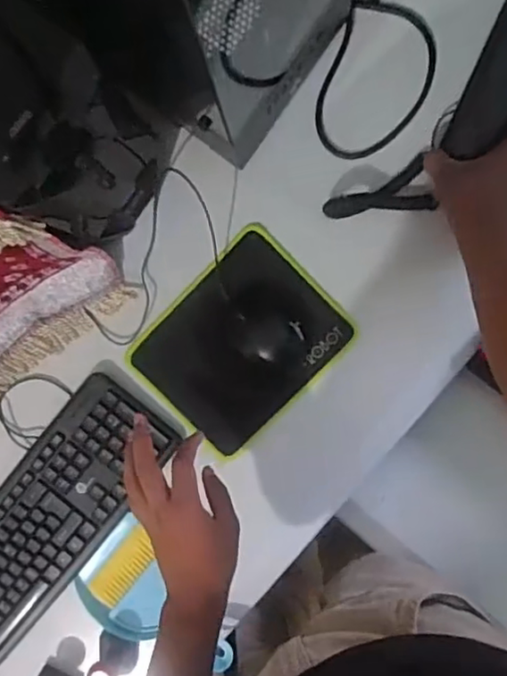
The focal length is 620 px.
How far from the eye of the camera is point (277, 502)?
0.718 m

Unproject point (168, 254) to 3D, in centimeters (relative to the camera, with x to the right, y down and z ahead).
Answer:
(-9.7, -9.1, 71.5)

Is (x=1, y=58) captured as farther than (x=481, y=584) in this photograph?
No

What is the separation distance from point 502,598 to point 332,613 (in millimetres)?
224

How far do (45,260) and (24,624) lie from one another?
0.449m

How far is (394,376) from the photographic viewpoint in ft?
2.341

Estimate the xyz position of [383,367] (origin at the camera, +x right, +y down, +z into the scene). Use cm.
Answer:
(14.6, 3.5, 71.1)

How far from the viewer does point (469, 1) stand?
0.699 metres

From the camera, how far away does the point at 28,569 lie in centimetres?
71.7

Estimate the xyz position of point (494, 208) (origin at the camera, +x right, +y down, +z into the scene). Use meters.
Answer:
(0.202, -0.106, 0.548)

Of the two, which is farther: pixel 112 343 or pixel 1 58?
pixel 112 343

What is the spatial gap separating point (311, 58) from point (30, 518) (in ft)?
1.957

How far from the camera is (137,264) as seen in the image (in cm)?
72.6

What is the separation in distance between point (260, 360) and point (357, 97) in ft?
0.987

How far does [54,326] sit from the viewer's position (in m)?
0.730

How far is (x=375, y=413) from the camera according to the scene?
0.721 metres

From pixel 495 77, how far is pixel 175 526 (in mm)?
540

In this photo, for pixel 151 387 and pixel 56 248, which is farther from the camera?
pixel 151 387

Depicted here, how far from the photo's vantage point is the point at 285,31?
0.685 metres

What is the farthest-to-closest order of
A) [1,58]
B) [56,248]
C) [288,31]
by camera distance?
[288,31] > [56,248] > [1,58]

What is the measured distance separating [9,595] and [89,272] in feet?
1.320

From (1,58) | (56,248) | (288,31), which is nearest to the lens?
(1,58)

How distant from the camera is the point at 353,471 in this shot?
73.2 centimetres
